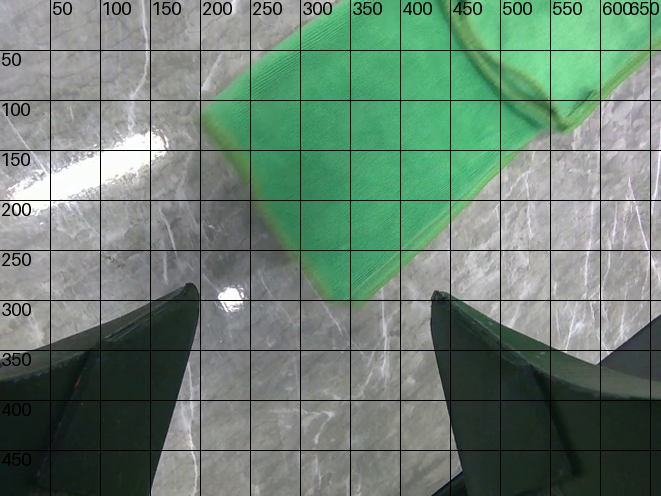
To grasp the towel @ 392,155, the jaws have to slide right.
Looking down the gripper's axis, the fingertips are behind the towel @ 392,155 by 13 centimetres.
